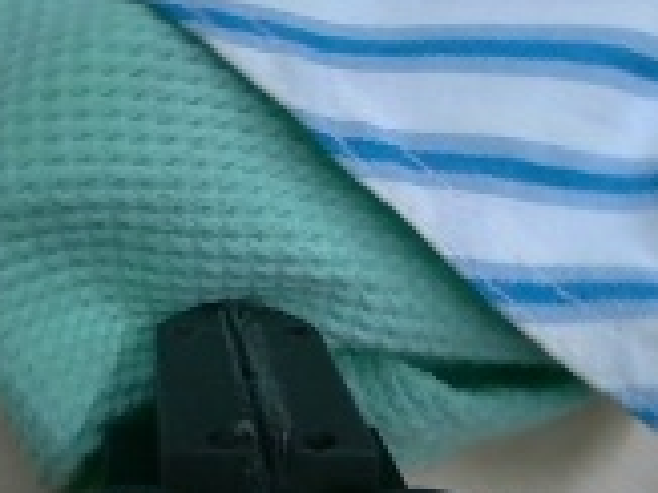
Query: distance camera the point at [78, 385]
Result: 8.5 cm
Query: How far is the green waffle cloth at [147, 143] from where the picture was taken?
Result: 9.1 cm
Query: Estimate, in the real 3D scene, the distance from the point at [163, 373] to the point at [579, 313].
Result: 4.5 cm
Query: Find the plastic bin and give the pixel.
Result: I can't tell, because I don't see any plastic bin.
